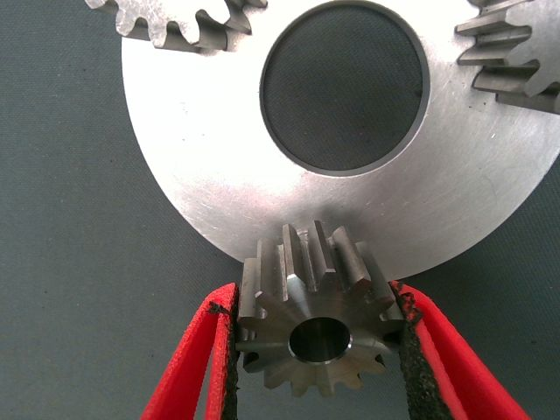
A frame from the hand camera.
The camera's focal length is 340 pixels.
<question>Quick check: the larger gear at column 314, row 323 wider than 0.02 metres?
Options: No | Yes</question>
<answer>Yes</answer>
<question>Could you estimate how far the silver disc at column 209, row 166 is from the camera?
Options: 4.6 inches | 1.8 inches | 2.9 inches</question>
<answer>4.6 inches</answer>
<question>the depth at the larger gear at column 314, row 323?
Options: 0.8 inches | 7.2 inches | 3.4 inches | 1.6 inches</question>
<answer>3.4 inches</answer>
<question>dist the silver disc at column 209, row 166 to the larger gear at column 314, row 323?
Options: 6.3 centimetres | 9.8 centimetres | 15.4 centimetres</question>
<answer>6.3 centimetres</answer>
